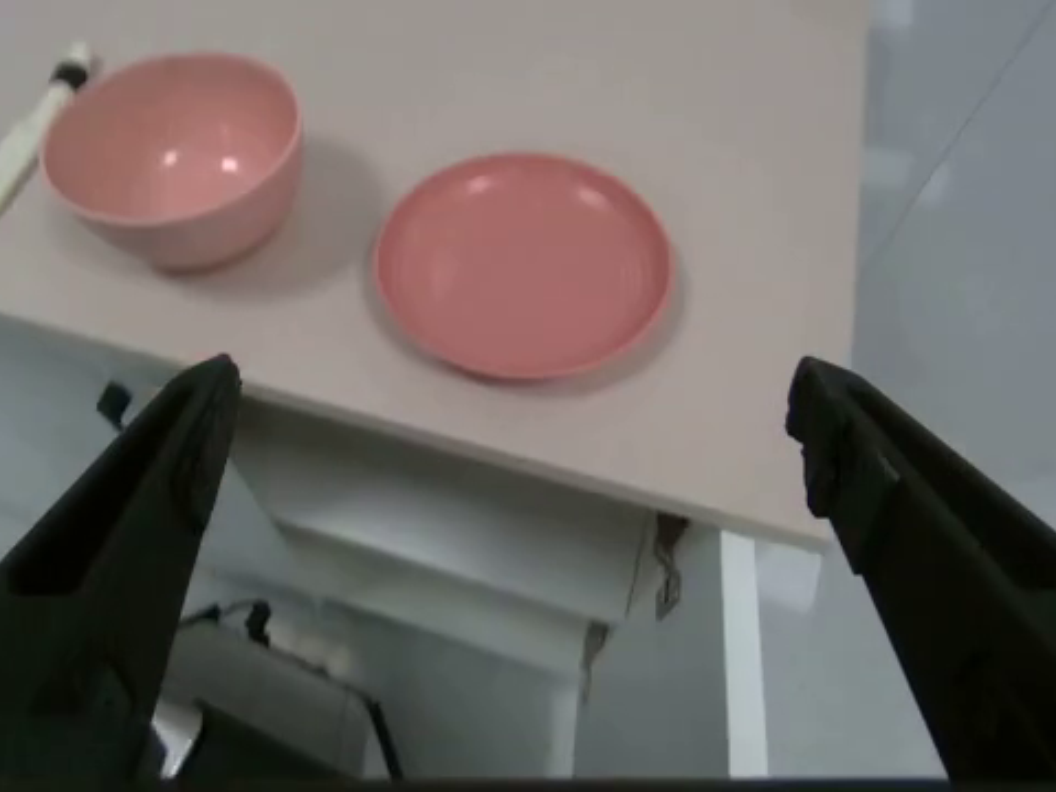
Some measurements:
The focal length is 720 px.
The real-world width of the bowl near (174, 150) is close to 15.2 cm.
As the crow flies, the plate near (520, 262) to the bowl near (174, 150) is 23.5 cm.
